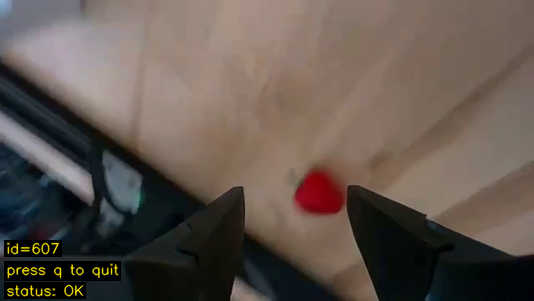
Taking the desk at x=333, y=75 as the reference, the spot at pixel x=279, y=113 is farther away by 0.029 m.
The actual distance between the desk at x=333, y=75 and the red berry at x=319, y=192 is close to 0.079 m.
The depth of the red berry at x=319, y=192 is 0.188 m.
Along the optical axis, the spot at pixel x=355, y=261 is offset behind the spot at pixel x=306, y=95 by 0.063 m.
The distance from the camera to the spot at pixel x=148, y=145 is 0.270 m.
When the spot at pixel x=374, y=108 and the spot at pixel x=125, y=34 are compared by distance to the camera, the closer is the spot at pixel x=374, y=108.
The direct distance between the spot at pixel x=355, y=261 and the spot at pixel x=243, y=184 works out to 0.119 m.
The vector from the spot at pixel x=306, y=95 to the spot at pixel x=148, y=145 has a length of 0.176 m.
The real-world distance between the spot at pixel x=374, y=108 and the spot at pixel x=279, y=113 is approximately 0.062 m.
